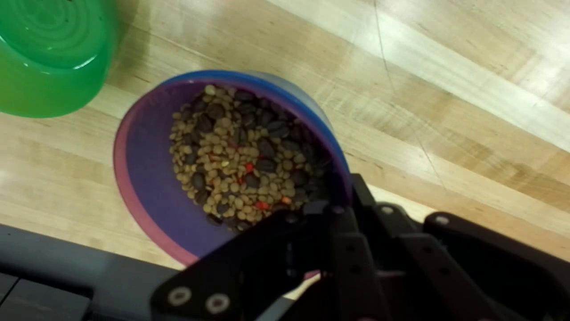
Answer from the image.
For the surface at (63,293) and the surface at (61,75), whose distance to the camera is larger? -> surface at (63,293)
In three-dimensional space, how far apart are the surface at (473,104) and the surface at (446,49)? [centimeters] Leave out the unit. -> 5.5
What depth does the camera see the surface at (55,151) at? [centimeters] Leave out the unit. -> 27.9
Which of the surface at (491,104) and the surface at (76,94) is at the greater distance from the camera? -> surface at (491,104)
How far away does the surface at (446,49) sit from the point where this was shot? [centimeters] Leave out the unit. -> 24.0
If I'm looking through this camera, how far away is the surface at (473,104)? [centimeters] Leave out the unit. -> 26.5
